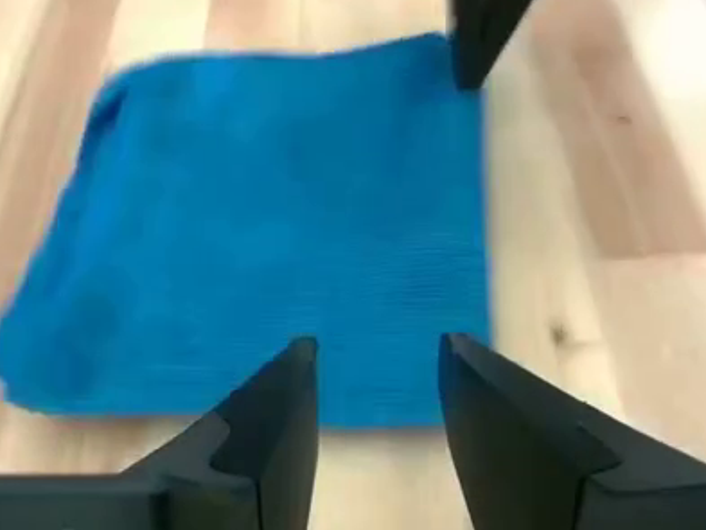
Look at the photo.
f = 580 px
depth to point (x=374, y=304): 0.178 meters
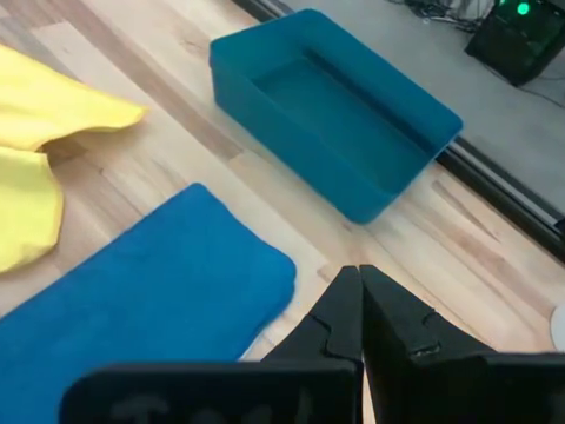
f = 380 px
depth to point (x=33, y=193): 0.339 meters
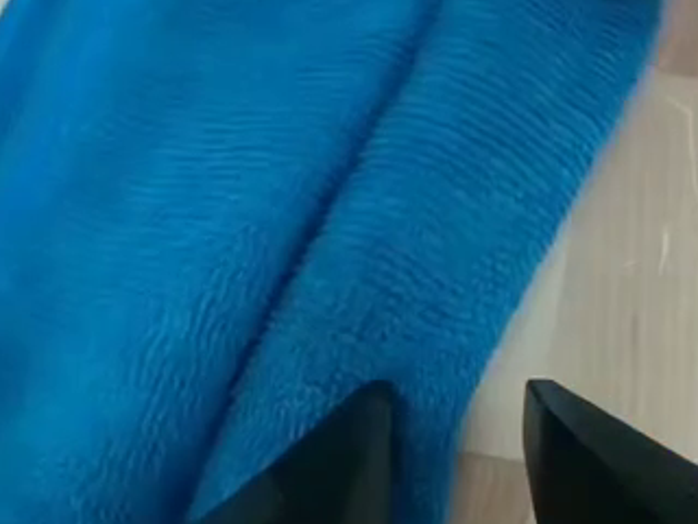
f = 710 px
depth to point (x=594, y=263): 0.114 meters
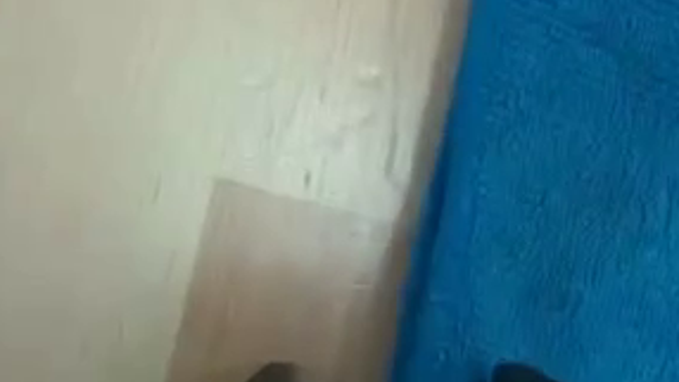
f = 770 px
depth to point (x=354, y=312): 0.108 meters
